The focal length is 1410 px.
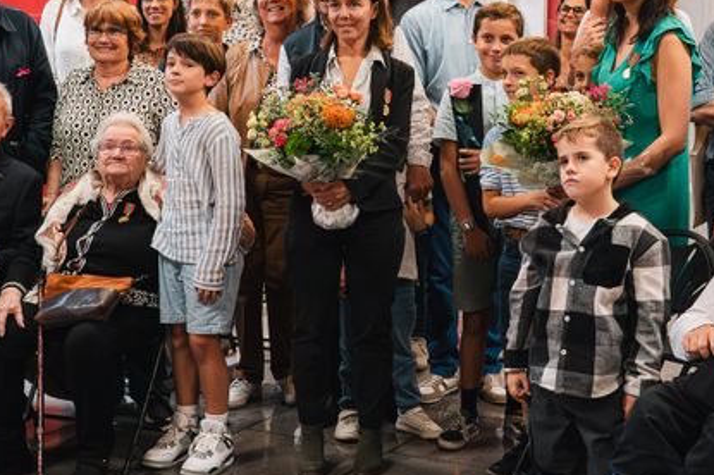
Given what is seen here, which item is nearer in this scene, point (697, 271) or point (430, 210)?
point (697, 271)

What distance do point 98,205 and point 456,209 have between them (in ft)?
4.06

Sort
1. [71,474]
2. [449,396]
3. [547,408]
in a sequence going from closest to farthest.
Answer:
1. [547,408]
2. [71,474]
3. [449,396]

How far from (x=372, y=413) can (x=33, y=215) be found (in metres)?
1.39

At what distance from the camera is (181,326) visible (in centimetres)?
483

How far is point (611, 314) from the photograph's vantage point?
378 cm

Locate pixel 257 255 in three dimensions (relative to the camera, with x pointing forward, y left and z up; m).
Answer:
(5.47, 0.38, -0.07)

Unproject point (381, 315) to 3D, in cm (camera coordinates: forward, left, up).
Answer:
(464, -8, -26)

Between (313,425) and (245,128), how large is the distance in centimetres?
129

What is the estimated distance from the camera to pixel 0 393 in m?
4.71

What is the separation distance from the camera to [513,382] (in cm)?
400

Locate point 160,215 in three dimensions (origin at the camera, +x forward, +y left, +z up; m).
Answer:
(4.85, 0.67, 0.07)

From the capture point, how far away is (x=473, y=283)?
492 centimetres

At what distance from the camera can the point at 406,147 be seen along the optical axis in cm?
481

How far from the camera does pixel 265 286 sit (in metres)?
5.57

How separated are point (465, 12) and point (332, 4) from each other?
1.09 metres

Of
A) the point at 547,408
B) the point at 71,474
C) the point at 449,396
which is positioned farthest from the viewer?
the point at 449,396

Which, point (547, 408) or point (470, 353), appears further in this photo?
point (470, 353)

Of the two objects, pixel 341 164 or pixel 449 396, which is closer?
pixel 341 164

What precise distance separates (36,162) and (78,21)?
0.72m

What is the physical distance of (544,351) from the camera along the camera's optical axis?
3.89 m

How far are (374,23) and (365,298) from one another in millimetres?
924

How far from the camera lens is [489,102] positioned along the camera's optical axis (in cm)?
485
